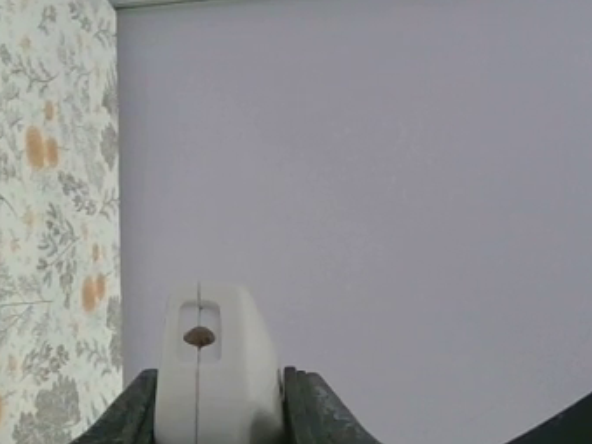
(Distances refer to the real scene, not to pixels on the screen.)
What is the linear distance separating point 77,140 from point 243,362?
71.0cm

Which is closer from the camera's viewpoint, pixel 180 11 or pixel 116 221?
pixel 116 221

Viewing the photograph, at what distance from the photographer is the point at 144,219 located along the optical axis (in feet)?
3.060

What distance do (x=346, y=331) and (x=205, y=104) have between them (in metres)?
0.331

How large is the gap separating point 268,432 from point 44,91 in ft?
2.128

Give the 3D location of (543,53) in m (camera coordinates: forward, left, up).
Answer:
(0.920, -0.288, 0.195)

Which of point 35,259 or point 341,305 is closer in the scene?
point 35,259

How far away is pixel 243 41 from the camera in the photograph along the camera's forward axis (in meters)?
0.957

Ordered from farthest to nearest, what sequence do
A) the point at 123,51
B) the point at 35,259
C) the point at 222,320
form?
the point at 123,51 > the point at 35,259 > the point at 222,320

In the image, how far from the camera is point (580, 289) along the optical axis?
2.871ft

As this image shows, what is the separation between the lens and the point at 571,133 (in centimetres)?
90.3

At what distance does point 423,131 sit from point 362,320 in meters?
0.236

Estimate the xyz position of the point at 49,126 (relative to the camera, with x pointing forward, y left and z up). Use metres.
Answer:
(0.707, 0.234, 0.089)

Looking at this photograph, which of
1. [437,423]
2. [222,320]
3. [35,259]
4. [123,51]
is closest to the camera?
[222,320]

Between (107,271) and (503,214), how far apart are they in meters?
0.464

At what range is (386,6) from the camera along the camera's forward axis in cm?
94.6

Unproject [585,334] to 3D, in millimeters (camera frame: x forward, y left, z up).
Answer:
(867, -328, -130)

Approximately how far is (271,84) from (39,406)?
1.613 ft

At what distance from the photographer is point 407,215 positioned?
0.906m

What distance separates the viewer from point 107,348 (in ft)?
2.721

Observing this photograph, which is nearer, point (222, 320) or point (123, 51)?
point (222, 320)

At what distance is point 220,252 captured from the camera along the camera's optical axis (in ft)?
3.014

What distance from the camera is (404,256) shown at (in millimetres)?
899
